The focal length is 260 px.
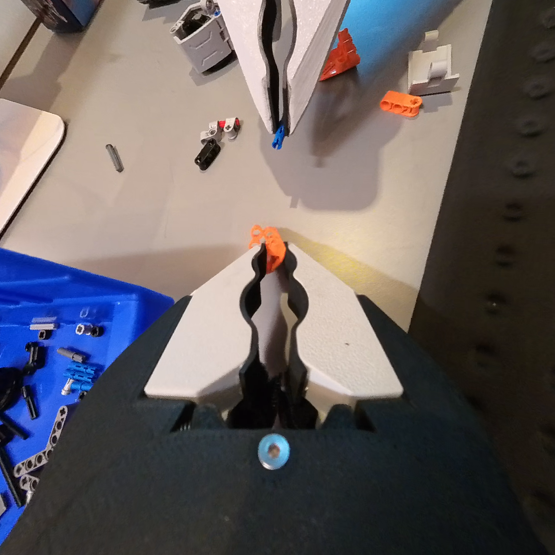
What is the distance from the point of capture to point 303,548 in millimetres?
39

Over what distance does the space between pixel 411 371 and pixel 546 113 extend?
146 millimetres

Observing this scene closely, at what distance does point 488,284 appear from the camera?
111mm

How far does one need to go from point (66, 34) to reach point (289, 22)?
0.29m

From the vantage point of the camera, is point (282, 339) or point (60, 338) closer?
point (282, 339)

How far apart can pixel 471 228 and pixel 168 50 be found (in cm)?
29.9

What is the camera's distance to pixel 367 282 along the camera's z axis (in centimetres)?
14.3

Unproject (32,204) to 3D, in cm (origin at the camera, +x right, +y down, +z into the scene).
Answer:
(-22.9, -6.8, 23.8)

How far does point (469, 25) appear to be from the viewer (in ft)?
0.54

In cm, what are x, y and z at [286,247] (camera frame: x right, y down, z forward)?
(0.4, -1.5, 12.6)

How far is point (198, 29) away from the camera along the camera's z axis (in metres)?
0.20

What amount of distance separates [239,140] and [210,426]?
192 millimetres

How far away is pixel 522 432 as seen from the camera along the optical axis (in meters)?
0.10

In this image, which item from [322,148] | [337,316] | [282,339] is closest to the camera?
[337,316]

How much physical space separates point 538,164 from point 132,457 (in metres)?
0.18

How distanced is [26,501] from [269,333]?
17.7 centimetres

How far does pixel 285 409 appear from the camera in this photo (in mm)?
139

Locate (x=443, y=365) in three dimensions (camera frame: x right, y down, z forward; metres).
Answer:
(0.070, 0.037, 0.111)

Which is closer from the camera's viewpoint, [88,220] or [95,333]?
[95,333]

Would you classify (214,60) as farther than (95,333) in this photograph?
Yes

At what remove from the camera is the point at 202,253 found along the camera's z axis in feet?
0.58

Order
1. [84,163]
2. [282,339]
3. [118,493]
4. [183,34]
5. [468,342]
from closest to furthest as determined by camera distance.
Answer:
[118,493] → [468,342] → [282,339] → [183,34] → [84,163]

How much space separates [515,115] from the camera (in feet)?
0.41
